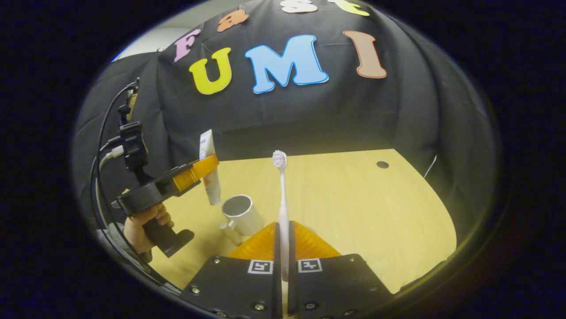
Subtracting the depth of the cup at pixel (x=241, y=215) from that of the point at (x=306, y=158) gives 0.40 metres.
The estimated depth of the point at (x=251, y=180) from the camera is 0.58 metres.
The estimated distance from the cup at pixel (x=241, y=215) to the point at (x=306, y=158) is 0.48 metres.
Between the point at (x=179, y=149) and the point at (x=294, y=131), the distance is 0.90 metres.
Measured from the camera, the closer of the point at (x=307, y=185) and the point at (x=306, y=114) is the point at (x=307, y=185).
Looking through the camera, the point at (x=270, y=187) is about 0.51 metres away.
Looking through the camera, the point at (x=179, y=149) is about 0.89 metres away.
